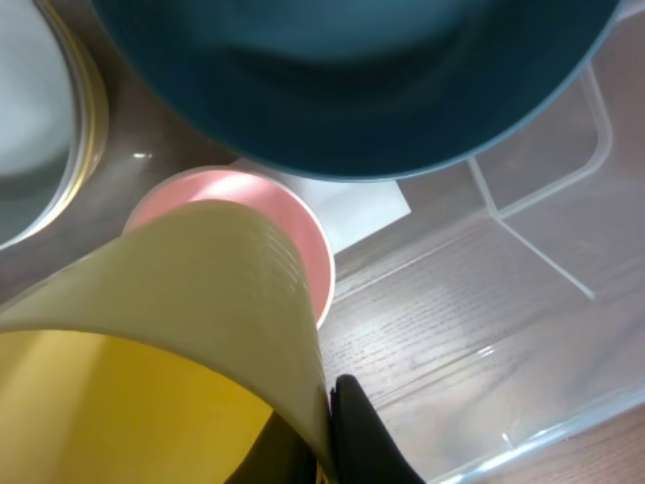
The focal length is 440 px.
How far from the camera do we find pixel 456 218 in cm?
24.9

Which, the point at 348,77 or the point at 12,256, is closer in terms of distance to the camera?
the point at 348,77

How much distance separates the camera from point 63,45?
160 mm

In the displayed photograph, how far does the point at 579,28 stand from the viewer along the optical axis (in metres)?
0.137

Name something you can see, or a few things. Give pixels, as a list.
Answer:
- yellow cup (151, 335)

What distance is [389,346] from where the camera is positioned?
26.9 centimetres

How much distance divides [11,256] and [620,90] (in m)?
0.348

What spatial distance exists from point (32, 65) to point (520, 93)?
0.203 m

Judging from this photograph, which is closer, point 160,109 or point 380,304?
point 160,109

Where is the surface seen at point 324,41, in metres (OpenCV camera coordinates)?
(0.001, -0.089, 0.192)

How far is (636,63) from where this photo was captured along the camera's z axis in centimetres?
23.5

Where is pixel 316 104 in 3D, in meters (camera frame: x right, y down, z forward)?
(-0.003, -0.060, 0.190)

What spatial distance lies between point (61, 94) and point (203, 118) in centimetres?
10.3

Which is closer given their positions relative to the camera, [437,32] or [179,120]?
[437,32]

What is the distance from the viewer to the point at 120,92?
21.9 centimetres

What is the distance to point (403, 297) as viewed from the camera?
261mm

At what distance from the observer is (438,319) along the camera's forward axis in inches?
10.49

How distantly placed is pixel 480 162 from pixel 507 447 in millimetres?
195
